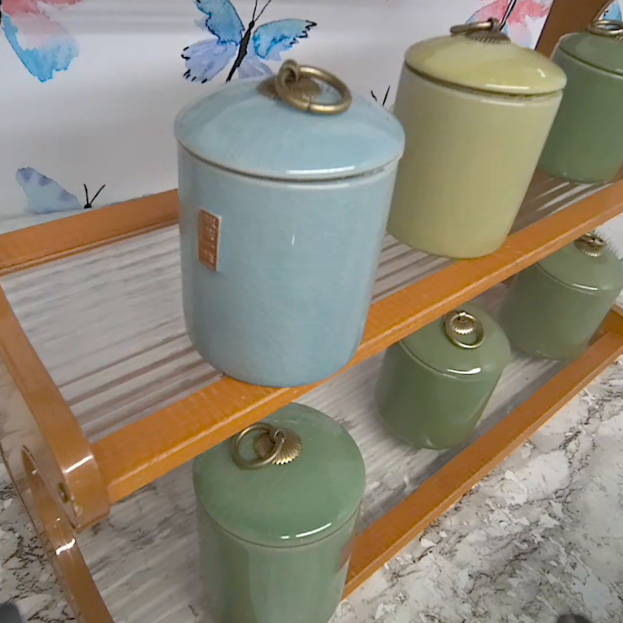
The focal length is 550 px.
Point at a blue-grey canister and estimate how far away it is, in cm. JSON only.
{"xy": [291, 152], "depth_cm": 16.2}
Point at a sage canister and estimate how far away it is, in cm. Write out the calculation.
Location: (280, 484)
Endpoints: (199, 532), (356, 518)
Size in the image = √((356 − 199)² + (532 − 518)²) = 158 px
Real size ≈ 6.8 cm
Depth = focal length × real size ÷ size in the image = 550 × 6.8 ÷ 158 = 23.7 cm
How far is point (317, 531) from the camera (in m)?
0.230
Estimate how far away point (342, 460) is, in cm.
25.2
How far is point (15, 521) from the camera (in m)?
0.324
